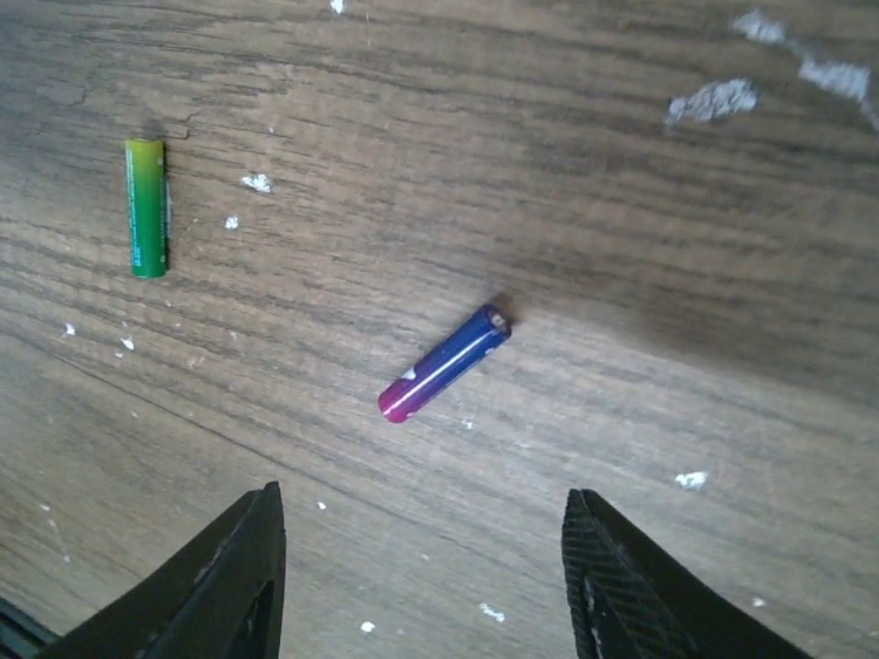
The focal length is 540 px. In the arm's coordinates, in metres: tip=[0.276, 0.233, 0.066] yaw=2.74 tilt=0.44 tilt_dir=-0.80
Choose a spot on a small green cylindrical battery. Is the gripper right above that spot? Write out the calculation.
Small green cylindrical battery: pixel (144, 157)
Where the gripper would land: (524, 411)
Offset right in the picture ≈ -0.116 m
Offset up in the picture ≈ 0.065 m
Picture right, in the arm's axes = (cos(yaw), sin(yaw)) = (cos(2.74), sin(2.74)) = (-0.920, 0.391)
Picture up, in the arm's axes = (-sin(yaw), cos(yaw)) = (-0.391, -0.920)
Move = offset right * picture right + offset up * picture up = -0.116 * (-0.920, 0.391) + 0.065 * (-0.391, -0.920) = (0.081, -0.105) m
Target = tip + move = (0.276, 0.233) + (0.081, -0.105) = (0.357, 0.128) m
Length of the move = sqrt(0.081^2 + (-0.105)^2) = 0.133 m
Lined up (within 0.02 m)? 0.133 >= 0.02, so no
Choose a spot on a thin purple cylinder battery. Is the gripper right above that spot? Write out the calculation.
Thin purple cylinder battery: pixel (486, 330)
Where the gripper would land: (524, 411)
Offset right in the picture ≈ -0.008 m
Offset up in the picture ≈ 0.024 m
Picture right, in the arm's axes = (cos(yaw), sin(yaw)) = (cos(2.74), sin(2.74)) = (-0.920, 0.391)
Picture up, in the arm's axes = (-sin(yaw), cos(yaw)) = (-0.391, -0.920)
Move = offset right * picture right + offset up * picture up = -0.008 * (-0.920, 0.391) + 0.024 * (-0.391, -0.920) = (-0.002, -0.025) m
Target = tip + move = (0.276, 0.233) + (-0.002, -0.025) = (0.274, 0.208) m
Length of the move = sqrt((-0.002)^2 + (-0.025)^2) = 0.025 m
Lined up (within 0.02 m)? 0.025 >= 0.02, so no
